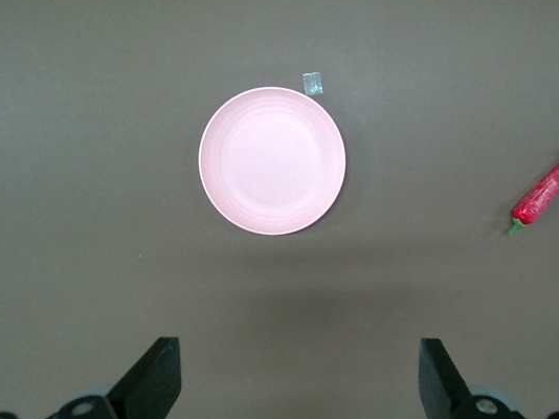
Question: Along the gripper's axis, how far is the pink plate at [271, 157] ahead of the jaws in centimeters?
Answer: 40.0 cm.

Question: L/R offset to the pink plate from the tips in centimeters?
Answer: Left 6.6 cm.

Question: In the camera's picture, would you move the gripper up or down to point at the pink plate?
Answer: Up.

